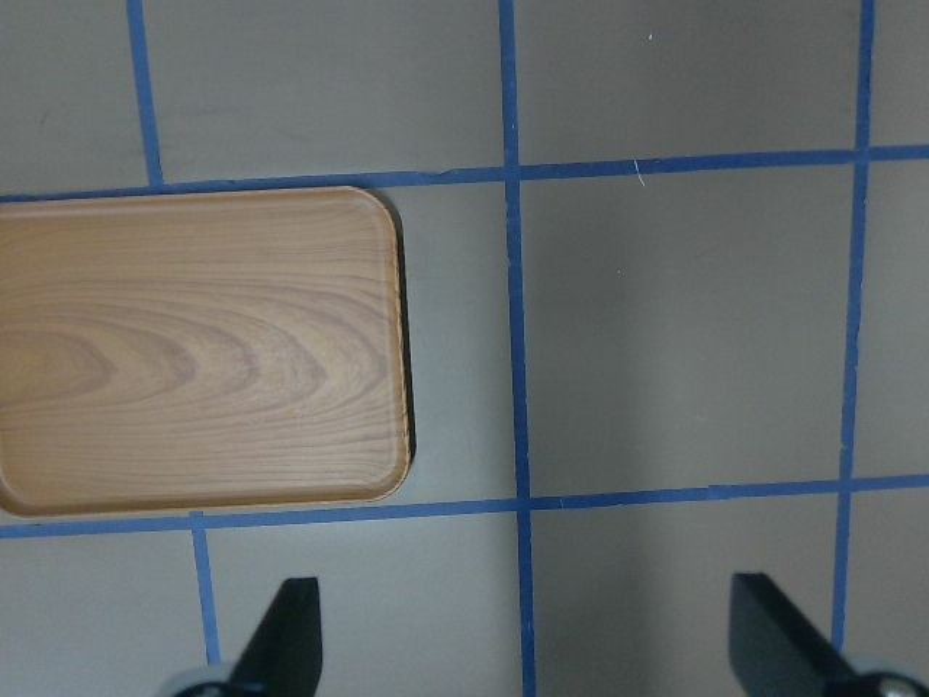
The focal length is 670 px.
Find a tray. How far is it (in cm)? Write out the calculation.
Position in the image: (201, 344)
Opposite edges: (192, 195), (206, 506)
Size in the image = sqrt((206 - 192)^2 + (506 - 195)^2) = 311 px
Real size: about 22.5 cm
Distance from the camera = focal length * real size / size in the image = 670 * 22.5 / 311 = 48.5 cm
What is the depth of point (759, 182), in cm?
46.9
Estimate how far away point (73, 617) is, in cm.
51.4
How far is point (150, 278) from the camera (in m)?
0.470
